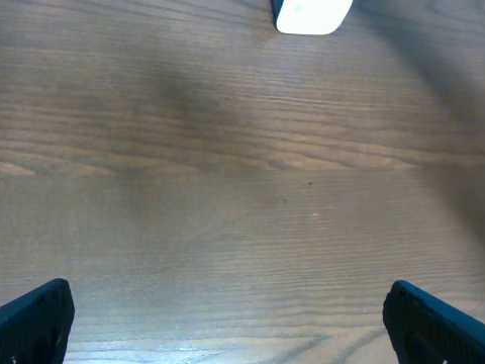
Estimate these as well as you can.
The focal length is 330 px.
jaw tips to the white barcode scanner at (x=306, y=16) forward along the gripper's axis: 38.2 cm
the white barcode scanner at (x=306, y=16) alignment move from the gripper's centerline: right by 9.7 cm / up by 7.8 cm
